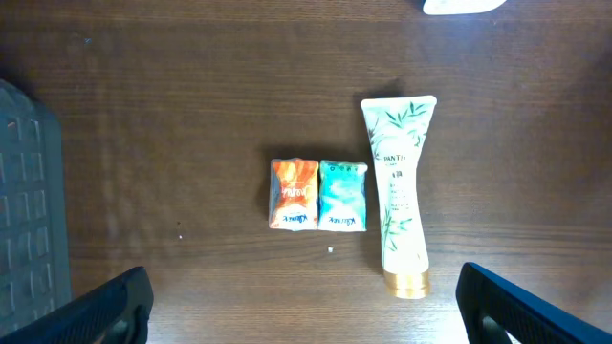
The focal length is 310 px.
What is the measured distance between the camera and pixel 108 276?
35.3 centimetres

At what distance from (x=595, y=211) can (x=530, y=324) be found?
0.430 meters

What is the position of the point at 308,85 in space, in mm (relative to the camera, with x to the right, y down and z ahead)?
(1, -99, 352)

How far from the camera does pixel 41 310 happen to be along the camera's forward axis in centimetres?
30.0

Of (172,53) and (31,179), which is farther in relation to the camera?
(172,53)

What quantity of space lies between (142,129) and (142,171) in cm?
4.7

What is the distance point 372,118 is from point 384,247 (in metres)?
0.137

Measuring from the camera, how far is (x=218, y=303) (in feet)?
1.180

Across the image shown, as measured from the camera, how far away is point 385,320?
0.369 meters

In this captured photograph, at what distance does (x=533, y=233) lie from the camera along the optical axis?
37.1 centimetres

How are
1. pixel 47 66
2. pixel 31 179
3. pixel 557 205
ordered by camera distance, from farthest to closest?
1. pixel 557 205
2. pixel 47 66
3. pixel 31 179

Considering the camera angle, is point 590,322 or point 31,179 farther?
point 590,322

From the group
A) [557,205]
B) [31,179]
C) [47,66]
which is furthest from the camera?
[557,205]

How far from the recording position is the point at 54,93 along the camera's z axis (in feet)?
1.118

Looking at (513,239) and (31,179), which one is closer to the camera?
(31,179)

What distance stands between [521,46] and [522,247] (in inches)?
9.38

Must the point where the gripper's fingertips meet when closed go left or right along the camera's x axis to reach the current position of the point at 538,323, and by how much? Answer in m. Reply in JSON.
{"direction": "right", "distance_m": 0.049}

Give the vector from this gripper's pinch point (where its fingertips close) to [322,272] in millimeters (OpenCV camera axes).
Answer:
(19, 83, 267)

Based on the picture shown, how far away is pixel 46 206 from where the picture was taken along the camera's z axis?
0.311 m

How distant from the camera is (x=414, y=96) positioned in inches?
14.06

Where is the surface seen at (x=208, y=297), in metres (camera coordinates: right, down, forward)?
(-0.114, 0.145, 0.359)

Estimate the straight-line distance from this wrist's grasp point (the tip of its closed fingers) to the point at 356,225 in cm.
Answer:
24.2

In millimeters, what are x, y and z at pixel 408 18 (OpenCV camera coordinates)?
(116, -176, 352)

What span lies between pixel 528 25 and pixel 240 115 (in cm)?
35.0

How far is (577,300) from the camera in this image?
1.238ft

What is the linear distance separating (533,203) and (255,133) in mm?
340

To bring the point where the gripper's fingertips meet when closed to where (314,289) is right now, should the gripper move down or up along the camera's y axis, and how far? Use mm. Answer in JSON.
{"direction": "down", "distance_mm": 103}
